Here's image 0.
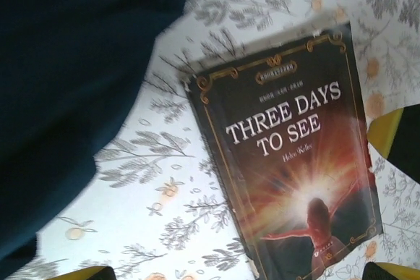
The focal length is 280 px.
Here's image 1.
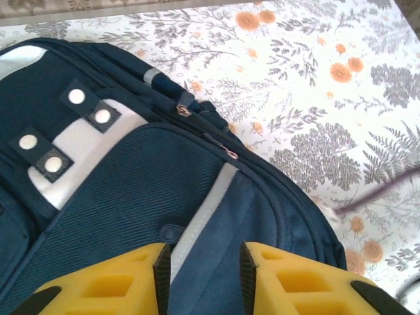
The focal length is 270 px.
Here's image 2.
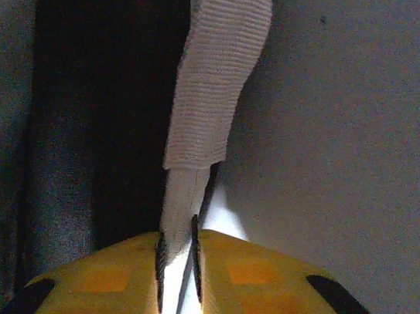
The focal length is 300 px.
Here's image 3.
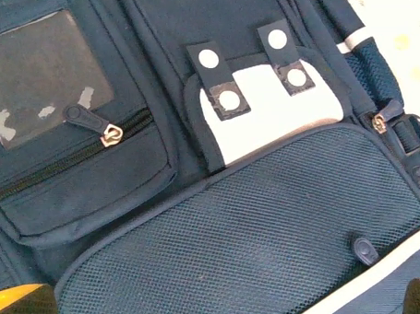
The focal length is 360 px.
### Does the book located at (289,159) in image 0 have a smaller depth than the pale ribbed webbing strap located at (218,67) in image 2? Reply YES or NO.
NO

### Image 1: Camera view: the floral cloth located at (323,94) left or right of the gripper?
right

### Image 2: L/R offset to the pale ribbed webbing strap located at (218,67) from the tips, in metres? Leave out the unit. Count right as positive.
0.011

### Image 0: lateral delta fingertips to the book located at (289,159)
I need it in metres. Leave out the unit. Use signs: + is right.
0.044

